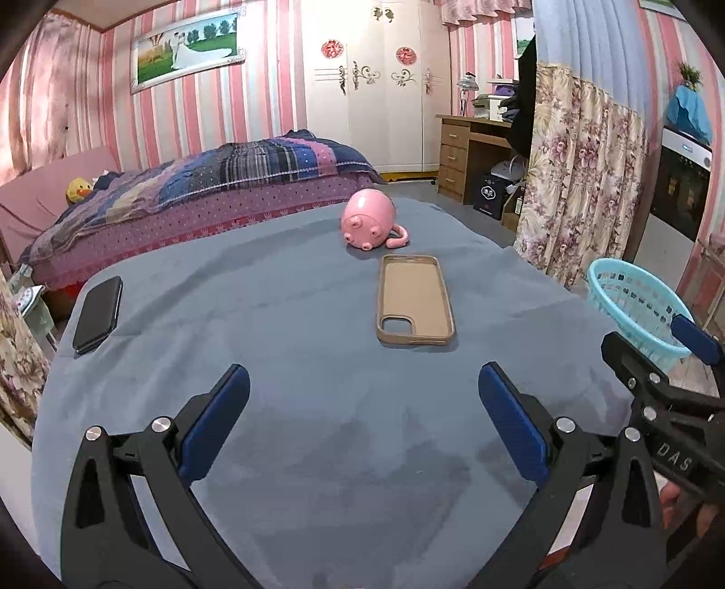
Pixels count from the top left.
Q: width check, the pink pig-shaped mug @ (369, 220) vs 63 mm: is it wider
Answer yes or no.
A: Yes.
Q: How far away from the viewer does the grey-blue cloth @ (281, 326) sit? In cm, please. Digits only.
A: 27.5
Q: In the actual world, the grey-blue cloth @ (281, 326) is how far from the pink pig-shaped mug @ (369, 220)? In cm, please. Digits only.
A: 19.0
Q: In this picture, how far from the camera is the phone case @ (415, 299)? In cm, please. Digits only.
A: 30.1
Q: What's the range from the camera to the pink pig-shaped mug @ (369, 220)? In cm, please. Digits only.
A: 37.6
